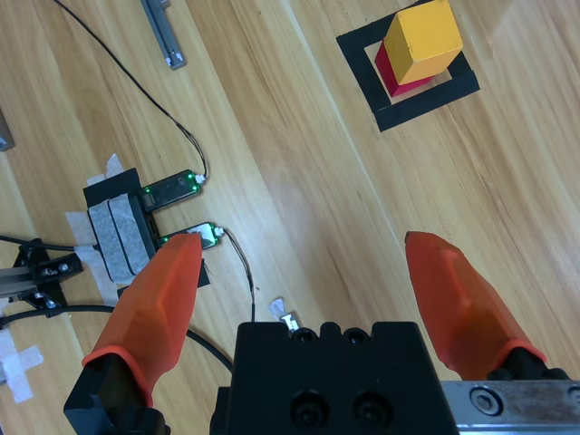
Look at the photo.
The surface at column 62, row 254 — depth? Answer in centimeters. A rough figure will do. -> 34
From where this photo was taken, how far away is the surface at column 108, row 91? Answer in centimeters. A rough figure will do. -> 35
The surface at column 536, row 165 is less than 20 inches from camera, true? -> Yes
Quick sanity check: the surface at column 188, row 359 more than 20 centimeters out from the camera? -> Yes
